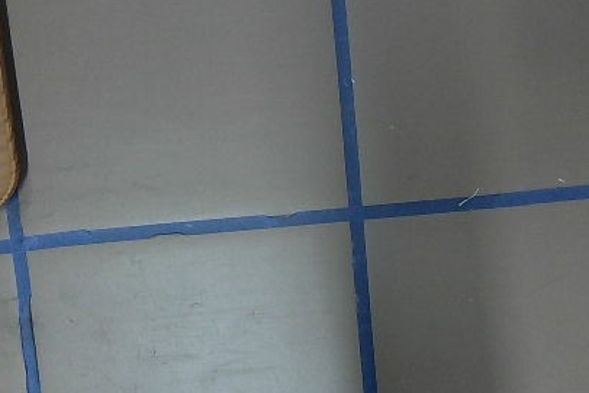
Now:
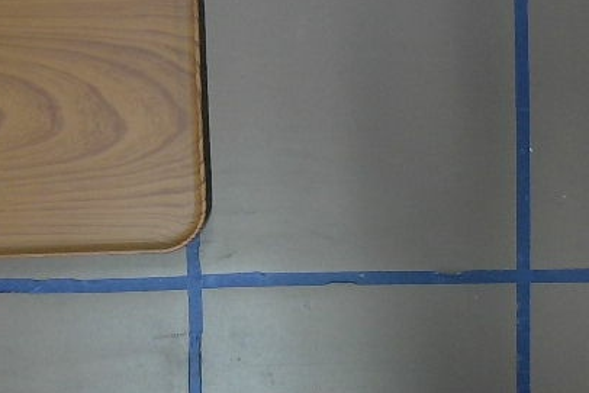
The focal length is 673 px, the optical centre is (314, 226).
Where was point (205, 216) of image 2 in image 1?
[18, 176]
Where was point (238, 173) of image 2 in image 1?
[52, 128]
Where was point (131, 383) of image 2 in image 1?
out of view
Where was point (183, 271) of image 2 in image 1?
[6, 235]
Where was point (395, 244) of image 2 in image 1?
[220, 190]
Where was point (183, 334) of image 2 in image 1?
[12, 299]
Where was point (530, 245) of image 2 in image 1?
[360, 181]
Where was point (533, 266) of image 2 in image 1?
[365, 202]
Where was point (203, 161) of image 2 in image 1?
[9, 119]
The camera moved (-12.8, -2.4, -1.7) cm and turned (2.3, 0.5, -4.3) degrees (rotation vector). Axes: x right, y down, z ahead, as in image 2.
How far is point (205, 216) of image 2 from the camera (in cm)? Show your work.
Match in image 1: (18, 176)
Lens distortion: small
Without the rotation = (18, 176) rotated by (-2.3, -0.5, 4.3) degrees = (15, 181)
Disparity in x = 15 - 205 = -190 px
Pixels from centre = 15 - 314 = -299 px
Depth = (focal length * move right - pixels from centre * move ahead) / disparity = (673 * (-12.8) - (-299) * (-1.7)) / (-190) = (-8614.4 - 508.3) / (-190) = -9122.7 / (-190) = 48.0 cm
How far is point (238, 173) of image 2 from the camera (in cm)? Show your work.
Match in image 1: (52, 128)
Lens distortion: small
Without the rotation = (52, 128) rotated by (-2.3, -0.5, 4.3) degrees = (54, 136)
Disparity in x = 54 - 238 = -184 px
Pixels from centre = 54 - 314 = -260 px
Depth = (focal length * move right - pixels from centre * move ahead) / disparity = (673 * (-12.8) - (-260) * (-1.7)) / (-184) = (-8614.4 - 442) / (-184) = -9056.4 / (-184) = 49.2 cm
